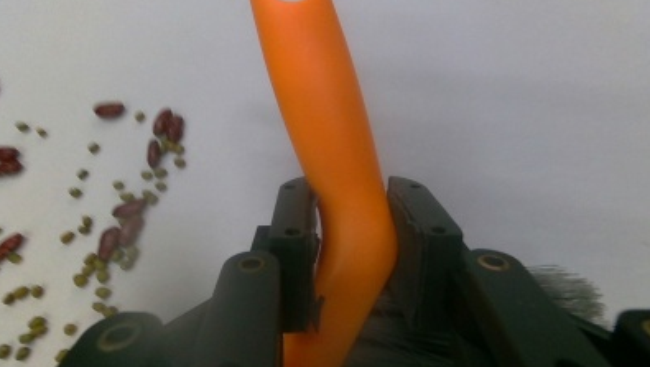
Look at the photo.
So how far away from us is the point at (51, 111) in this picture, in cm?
20.2
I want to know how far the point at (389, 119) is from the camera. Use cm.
16.7
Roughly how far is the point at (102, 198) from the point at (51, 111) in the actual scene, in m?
0.079
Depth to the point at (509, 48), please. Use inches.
7.0
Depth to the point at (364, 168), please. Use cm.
8.1
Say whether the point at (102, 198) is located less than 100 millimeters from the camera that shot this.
no
